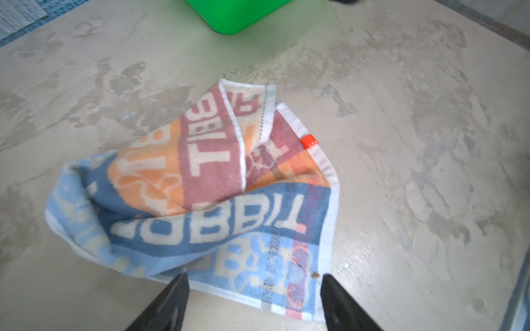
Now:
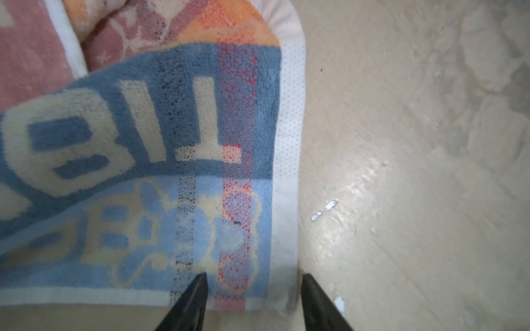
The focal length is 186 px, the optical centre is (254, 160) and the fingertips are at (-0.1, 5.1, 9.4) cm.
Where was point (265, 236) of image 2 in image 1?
[314, 276]
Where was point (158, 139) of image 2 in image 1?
[275, 216]
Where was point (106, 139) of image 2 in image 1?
[262, 214]
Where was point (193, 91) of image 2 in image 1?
[295, 199]
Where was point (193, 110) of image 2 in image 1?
[292, 206]
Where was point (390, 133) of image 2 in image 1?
[375, 232]
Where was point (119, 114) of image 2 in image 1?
[271, 205]
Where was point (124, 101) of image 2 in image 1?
[274, 201]
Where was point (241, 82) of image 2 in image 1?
[314, 199]
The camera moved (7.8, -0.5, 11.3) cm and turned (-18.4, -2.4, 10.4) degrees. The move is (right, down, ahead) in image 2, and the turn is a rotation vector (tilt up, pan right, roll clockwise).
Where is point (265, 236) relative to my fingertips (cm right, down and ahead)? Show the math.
In image 1: (314, 276)
Lens distortion: small
With the camera's turn undone = (314, 276) rotated by (18.4, 2.4, -10.4) degrees = (328, 195)
Disparity in x = 328 - 265 = 63 px
Pixels from centre = 328 - 254 = 74 px
Depth = (focal length × move right - pixels from centre × move ahead) / disparity = (186 × 7.8 - 74 × 11.3) / 63 = (1450.8 - 836.2) / 63 = 614.6 / 63 = 9.8 cm
Right of the camera ≈ 0.6 cm
Down from the camera ≈ 3.8 cm
Offset = (right, down, depth) - fingertips = (0.6, 3.8, 9.8) - (-0.1, 5.1, 9.4) = (0.7, -1.3, 0.4) cm
Would closing now pinch that exact spot? maybe
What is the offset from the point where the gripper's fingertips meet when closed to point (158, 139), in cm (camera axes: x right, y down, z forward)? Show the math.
In image 1: (275, 216)
Lens distortion: small
With the camera's turn undone = (275, 216) rotated by (18.4, 2.4, -10.4) degrees = (286, 150)
Disparity in x = 286 - 158 = 128 px
Pixels from centre = 286 - 254 = 32 px
Depth = (focal length × move right - pixels from centre × move ahead) / disparity = (186 × 7.8 - 32 × 11.3) / 128 = (1450.8 - 361.6) / 128 = 1089.2 / 128 = 8.5 cm
Right of the camera = (x - centre x) × depth / focal length = (158 - 254) × 8.5 / 186 = -4.4 cm
Down from the camera = (y - centre y) × depth / focal length = (139 - 160) × 8.5 / 186 = -1.0 cm
Offset = (right, down, depth) - fingertips = (-4.4, -1.0, 8.5) - (-0.1, 5.1, 9.4) = (-4.3, -6.1, -0.9) cm
Would closing now pinch that exact spot? no
